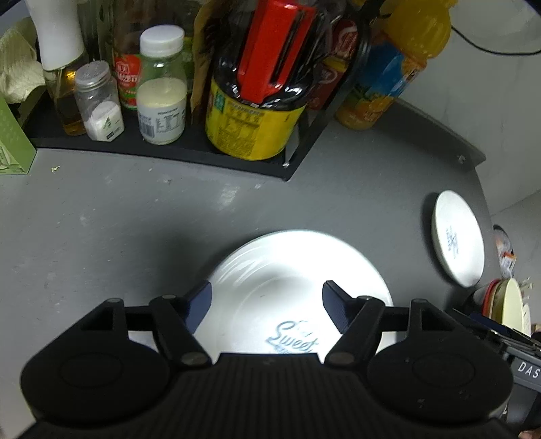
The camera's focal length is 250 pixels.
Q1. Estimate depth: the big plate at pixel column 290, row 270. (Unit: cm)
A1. roughly 24.2cm

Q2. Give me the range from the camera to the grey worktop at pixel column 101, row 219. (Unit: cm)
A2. roughly 21.8cm

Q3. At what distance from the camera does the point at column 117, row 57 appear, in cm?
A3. roughly 17.9cm

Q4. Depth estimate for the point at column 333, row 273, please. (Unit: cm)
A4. roughly 24.8cm

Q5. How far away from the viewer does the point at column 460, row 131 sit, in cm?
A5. roughly 42.3cm

